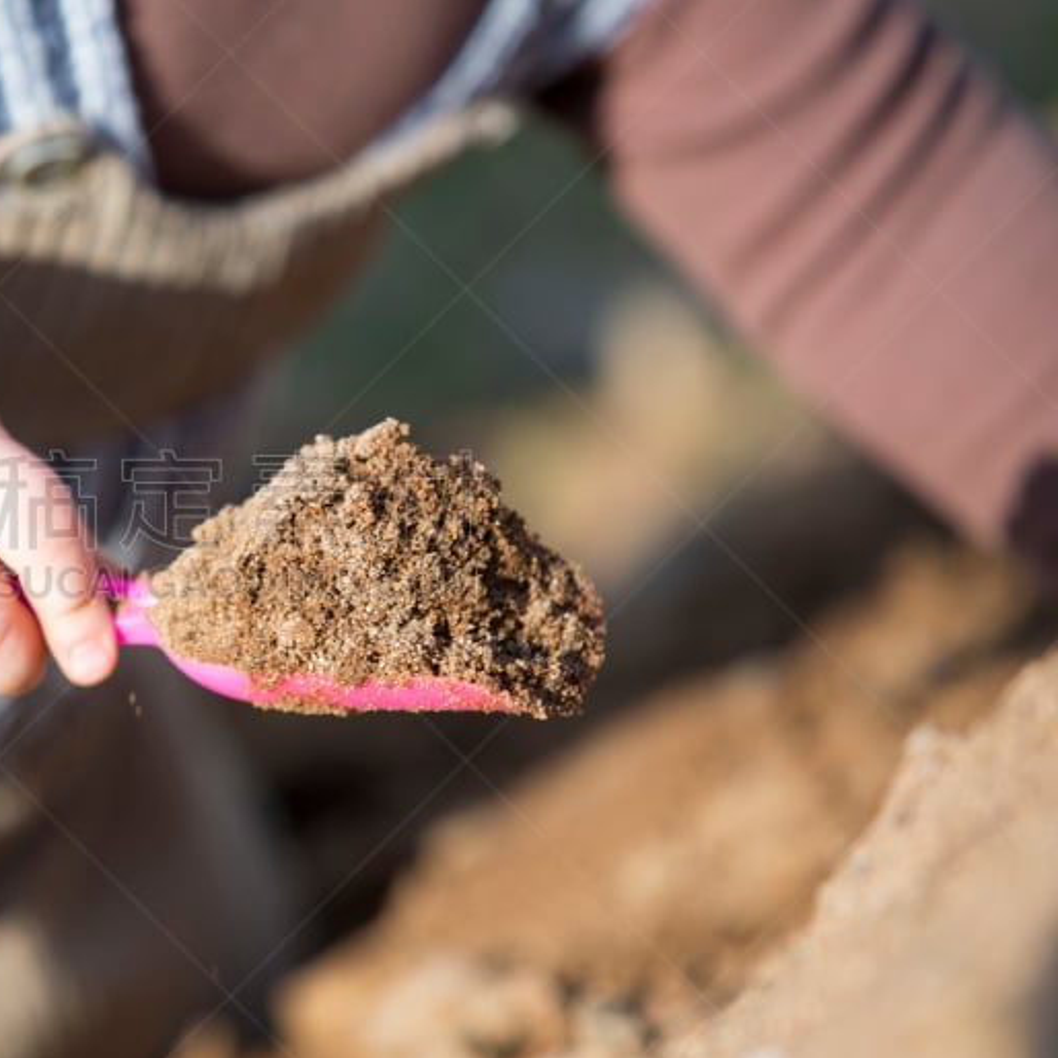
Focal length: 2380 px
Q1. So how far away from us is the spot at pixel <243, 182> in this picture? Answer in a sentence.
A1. The spot at pixel <243, 182> sits about 57.4 centimeters away.

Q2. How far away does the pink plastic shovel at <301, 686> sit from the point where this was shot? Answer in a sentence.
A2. It's roughly 43.4 centimeters from the lens.

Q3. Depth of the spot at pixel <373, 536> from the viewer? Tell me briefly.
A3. 42.3 centimeters, roughly.

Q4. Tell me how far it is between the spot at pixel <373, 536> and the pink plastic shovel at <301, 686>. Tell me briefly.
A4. About 3.2 centimeters.

